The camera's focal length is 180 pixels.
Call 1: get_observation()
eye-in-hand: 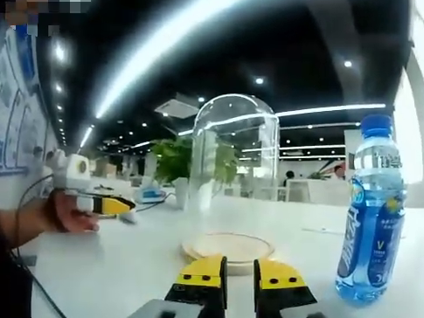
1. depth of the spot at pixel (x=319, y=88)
2.91 meters
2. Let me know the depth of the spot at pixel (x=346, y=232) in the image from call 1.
0.15 meters
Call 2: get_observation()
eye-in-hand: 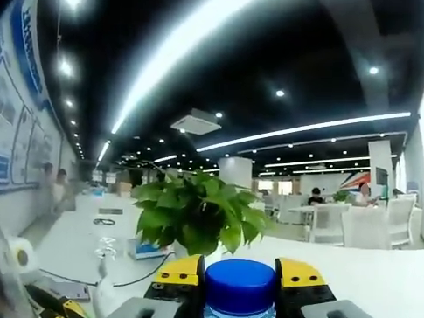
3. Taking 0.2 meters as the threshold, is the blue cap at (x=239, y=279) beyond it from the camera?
No
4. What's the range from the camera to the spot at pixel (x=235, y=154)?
5.40 meters
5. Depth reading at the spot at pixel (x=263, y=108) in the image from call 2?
3.38 meters
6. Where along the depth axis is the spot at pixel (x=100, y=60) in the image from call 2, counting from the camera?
2.34 meters
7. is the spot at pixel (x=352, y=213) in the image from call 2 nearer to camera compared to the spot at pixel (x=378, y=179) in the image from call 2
Yes
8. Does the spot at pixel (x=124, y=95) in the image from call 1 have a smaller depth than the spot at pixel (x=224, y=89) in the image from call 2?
No
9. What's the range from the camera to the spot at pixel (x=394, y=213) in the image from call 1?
0.10 meters
